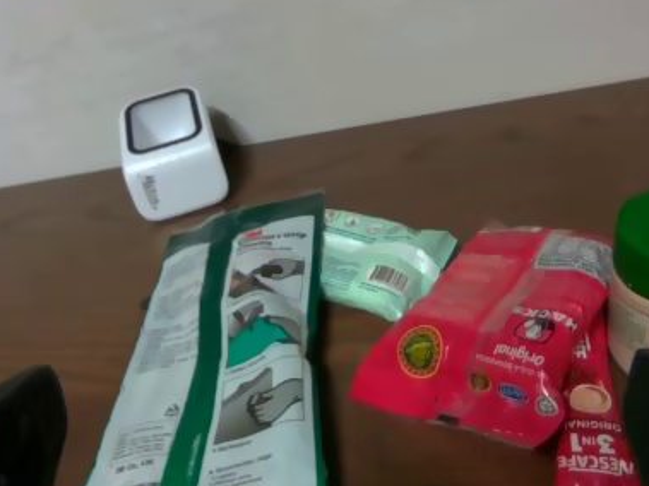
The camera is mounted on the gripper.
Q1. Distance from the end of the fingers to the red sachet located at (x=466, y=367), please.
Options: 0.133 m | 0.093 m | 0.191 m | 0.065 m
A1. 0.191 m

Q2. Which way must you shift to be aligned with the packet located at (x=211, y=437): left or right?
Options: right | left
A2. left

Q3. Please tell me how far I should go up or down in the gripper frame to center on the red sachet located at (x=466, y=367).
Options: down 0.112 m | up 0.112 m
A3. down 0.112 m

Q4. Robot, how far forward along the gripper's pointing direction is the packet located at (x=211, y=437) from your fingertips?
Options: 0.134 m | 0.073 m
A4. 0.134 m

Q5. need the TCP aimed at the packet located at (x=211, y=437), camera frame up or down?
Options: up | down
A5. down

